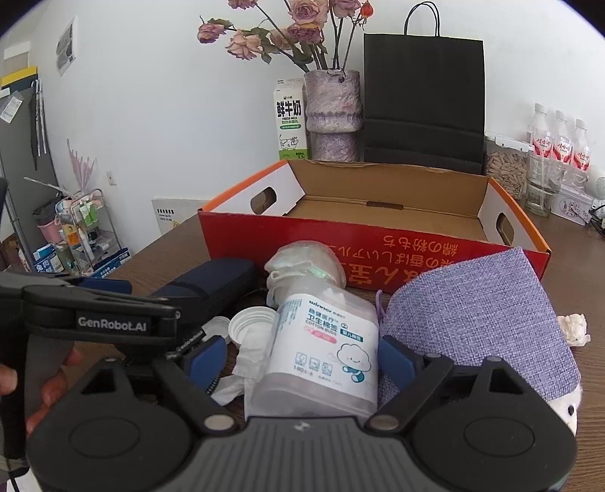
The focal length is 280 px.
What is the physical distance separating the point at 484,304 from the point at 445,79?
0.504 metres

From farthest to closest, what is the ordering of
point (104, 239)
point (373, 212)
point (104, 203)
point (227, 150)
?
point (104, 239), point (104, 203), point (227, 150), point (373, 212)

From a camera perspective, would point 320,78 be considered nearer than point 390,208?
No

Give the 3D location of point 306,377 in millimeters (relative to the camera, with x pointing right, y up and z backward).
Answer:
(1, -49, -126)

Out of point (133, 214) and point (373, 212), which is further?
point (133, 214)

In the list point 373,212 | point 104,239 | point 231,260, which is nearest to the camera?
point 231,260

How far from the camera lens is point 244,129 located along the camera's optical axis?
0.775m

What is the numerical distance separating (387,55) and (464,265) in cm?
51.4

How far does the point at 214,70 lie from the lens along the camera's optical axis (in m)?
0.688

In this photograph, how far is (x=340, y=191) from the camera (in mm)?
440

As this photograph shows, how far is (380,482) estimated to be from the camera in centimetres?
3.8

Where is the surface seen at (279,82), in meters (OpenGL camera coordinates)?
(-0.058, 0.473, -0.579)

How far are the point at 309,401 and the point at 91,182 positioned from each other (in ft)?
6.279

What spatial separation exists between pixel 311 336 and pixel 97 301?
0.109 meters

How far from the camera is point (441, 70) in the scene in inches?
15.43

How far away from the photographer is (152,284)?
0.296m

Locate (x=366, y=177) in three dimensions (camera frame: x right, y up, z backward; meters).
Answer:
(0.098, 0.148, -0.409)

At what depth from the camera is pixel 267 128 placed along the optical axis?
74.4 centimetres

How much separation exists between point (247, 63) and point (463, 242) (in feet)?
2.615

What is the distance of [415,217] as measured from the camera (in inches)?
15.22

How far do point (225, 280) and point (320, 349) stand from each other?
11.9 cm

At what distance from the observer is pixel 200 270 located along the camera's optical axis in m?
0.239
